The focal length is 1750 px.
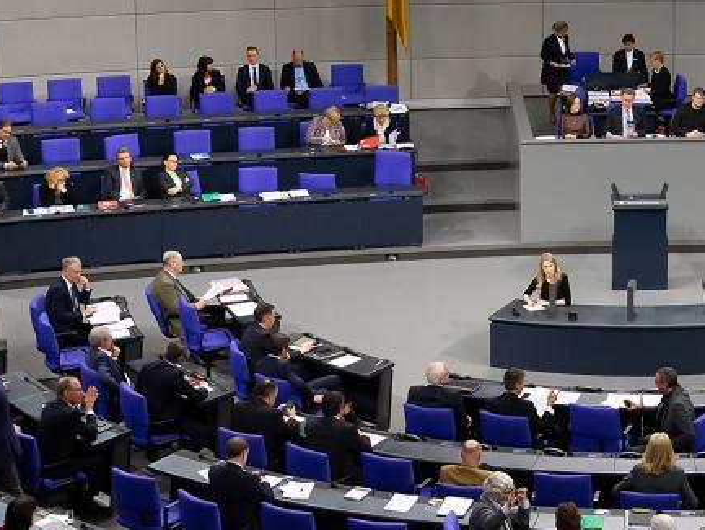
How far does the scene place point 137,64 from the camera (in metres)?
24.8

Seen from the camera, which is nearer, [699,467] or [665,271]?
[699,467]

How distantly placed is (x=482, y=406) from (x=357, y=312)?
4.53 meters

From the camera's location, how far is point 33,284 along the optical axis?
1986cm

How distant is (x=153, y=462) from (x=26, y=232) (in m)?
7.10

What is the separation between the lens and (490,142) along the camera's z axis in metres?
24.2

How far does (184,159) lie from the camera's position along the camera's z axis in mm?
21455

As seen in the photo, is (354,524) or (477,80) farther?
(477,80)

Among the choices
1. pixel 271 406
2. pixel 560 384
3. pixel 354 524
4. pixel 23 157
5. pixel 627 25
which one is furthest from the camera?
pixel 627 25

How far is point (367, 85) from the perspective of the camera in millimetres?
25038

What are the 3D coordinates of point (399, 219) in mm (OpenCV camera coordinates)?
(563, -543, 20795)

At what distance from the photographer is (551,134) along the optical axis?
23228mm

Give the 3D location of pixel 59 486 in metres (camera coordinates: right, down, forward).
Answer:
(-2.19, 1.66, 13.19)

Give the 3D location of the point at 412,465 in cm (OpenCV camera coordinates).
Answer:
(43, 144, 1255)

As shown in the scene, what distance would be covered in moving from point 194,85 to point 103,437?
11029 mm

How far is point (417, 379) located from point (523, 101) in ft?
23.2

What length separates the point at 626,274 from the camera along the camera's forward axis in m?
18.9

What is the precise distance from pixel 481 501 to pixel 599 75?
1294 cm

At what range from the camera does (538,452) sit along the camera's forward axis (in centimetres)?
1319

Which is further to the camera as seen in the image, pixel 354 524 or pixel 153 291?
pixel 153 291

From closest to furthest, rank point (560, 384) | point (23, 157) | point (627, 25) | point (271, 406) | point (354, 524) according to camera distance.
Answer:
point (354, 524) < point (271, 406) < point (560, 384) < point (23, 157) < point (627, 25)

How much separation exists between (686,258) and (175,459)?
9290 mm

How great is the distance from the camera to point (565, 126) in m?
21.2
